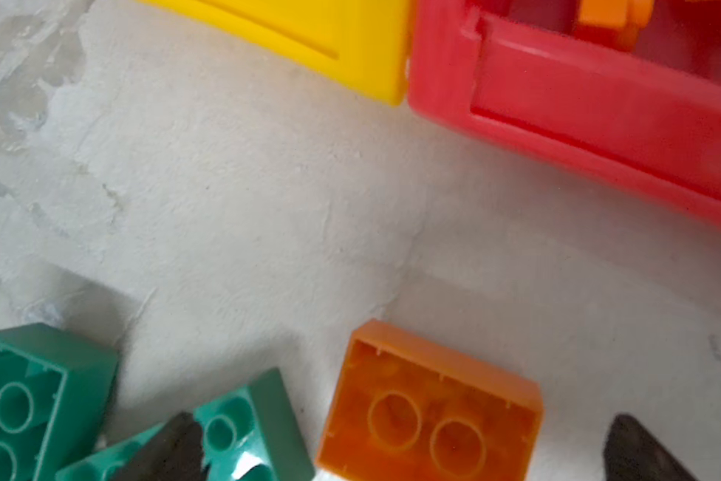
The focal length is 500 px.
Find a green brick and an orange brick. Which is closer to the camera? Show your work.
Green brick: at (39, 380), depth ≈ 14.4 cm
Orange brick: at (434, 420), depth ≈ 12.1 cm
Compare the depths: 12.1 < 14.4
Closer: orange brick
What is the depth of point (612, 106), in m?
0.098
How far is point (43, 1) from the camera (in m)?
0.180
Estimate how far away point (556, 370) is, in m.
0.135
